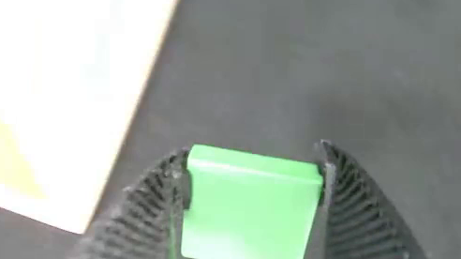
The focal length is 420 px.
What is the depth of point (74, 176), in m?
0.189
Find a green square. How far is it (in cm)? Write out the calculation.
Location: (248, 219)
Opposite edges: (191, 200), (312, 221)
Apparent size = sqrt((312 - 191)**2 + (221 - 200)**2) = 123 px
Real size ~ 3.6 cm
Distance = focal length * real size / apparent size = 420 * 3.6 / 123 = 12.3 cm
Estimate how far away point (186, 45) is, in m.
0.176
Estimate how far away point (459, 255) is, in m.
0.223
